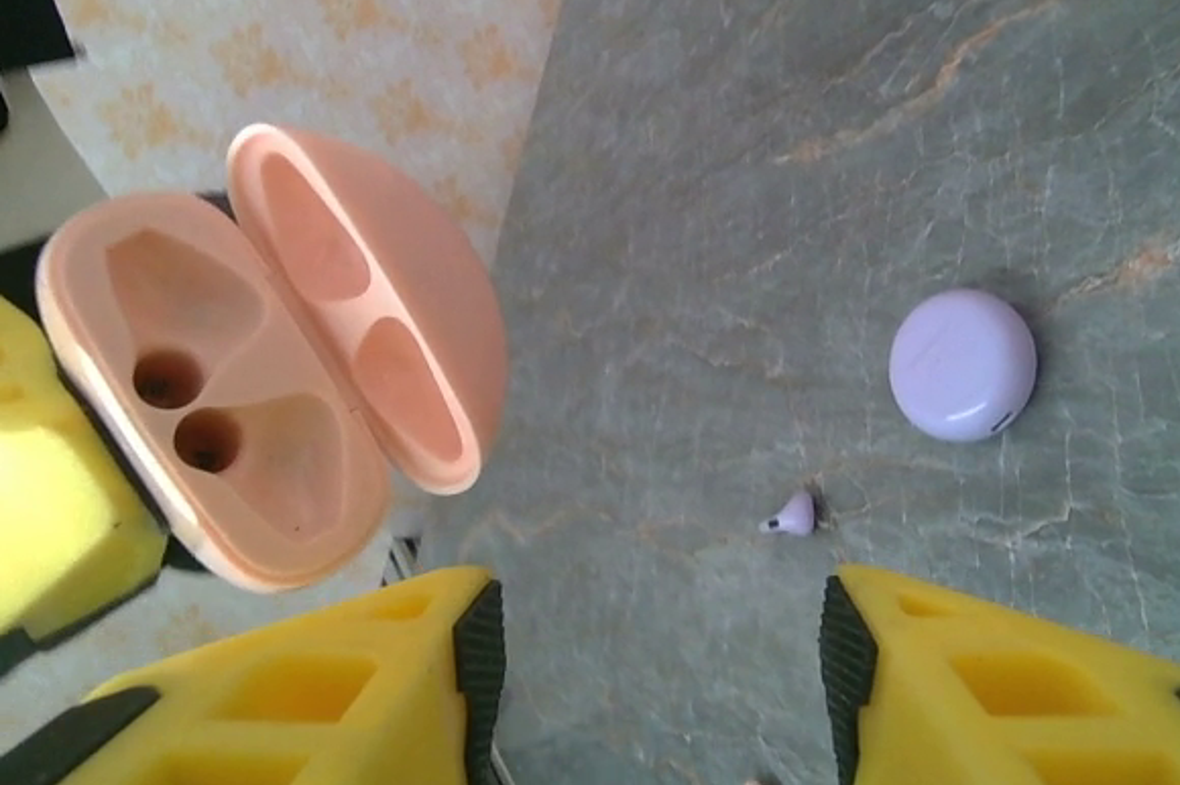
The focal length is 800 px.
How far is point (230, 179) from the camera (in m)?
0.093
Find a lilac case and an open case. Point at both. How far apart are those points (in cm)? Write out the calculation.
Lilac case: pixel (965, 365), depth ≈ 24.6 cm
Open case: pixel (263, 360), depth ≈ 9.1 cm
Offset across the image ≈ 14.1 cm
Depth offset = 24.6 − 9.1 = 15.5 cm
Straight-line distance = √(offset across the image² + depth offset²) = √(14.1² + 15.5²) = 21.0 cm
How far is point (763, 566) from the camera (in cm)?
33.0
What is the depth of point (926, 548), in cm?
26.6
